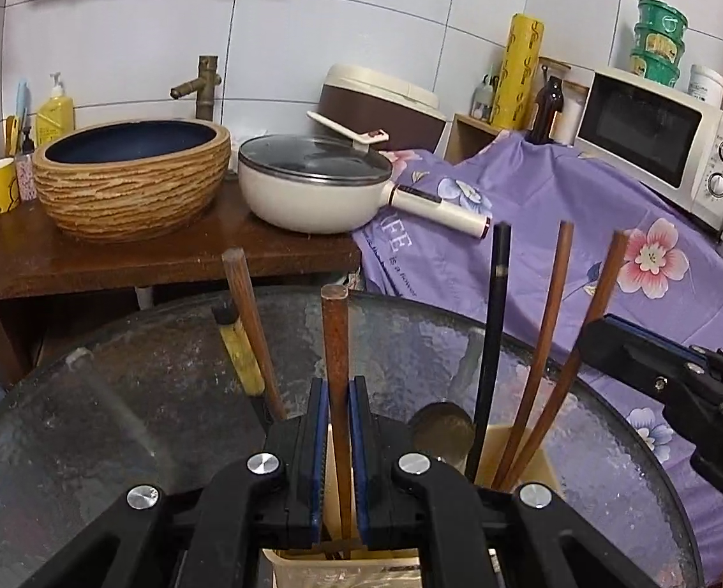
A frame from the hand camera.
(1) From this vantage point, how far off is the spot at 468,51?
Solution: 100.1 centimetres
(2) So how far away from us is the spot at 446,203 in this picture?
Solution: 66.2 centimetres
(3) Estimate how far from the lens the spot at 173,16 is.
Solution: 65.5 centimetres
